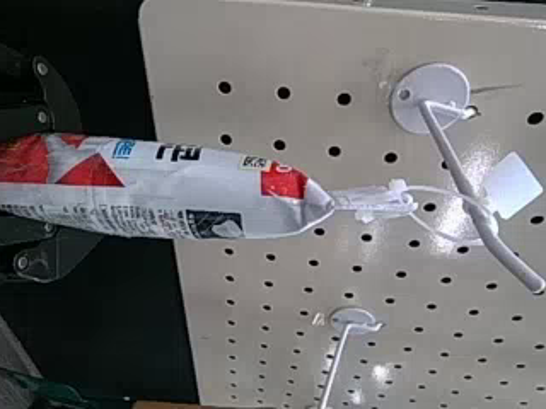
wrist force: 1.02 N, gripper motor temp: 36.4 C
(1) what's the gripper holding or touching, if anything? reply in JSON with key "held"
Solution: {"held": "red and white printed package"}
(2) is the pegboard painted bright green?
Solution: No, it's off-white.
(3) Distance of the white hook at pixel (456, 174) from the lens? Measure in centimetres. Roughly is fine.
Solution: Approximately 13 centimetres.
(4) What's the range from the camera to the tube at pixel (188, 191)? Measure in centimetres. Roughly is fine.
Solution: Roughly 9 centimetres.
(5) what's the real distance the tube at pixel (188, 191) to point (321, 300)
Measure in centimetres. Roughly is fine.
Solution: 20 centimetres or so.
(6) What margin of depth does point (458, 282) have over point (381, 77)? Measure in centimetres. Roughly is fine.
Solution: Around 8 centimetres deeper.
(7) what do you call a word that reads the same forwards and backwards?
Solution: It's called a palindrome.
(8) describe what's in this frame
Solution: A long red and white printed package is next to an off-white pegboard with white metal hooks, and a white loop at the package's end is around one of the hooks.
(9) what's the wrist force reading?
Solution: The wrist force reads 1.02 N.
